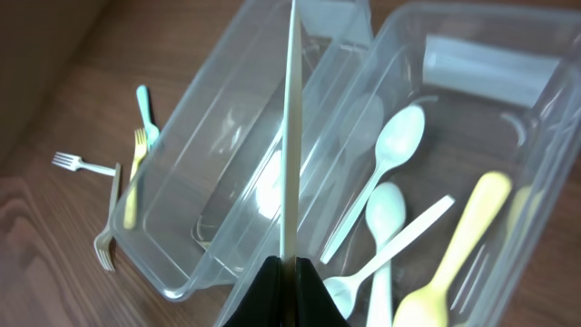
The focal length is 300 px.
**Question:** Relative to the thin handle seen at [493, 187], is the camera's pointing error a rightward one?
**Answer:** no

**Question:** Would lifting the thin handle straight up in the picture leave it on the left side of the image?
**Answer:** no

**Question:** Sweeping sideways from the photo's centre, which direction gets you to the edge without ever passing the white spoon seen at [400, 136], right or left?
**Answer:** left

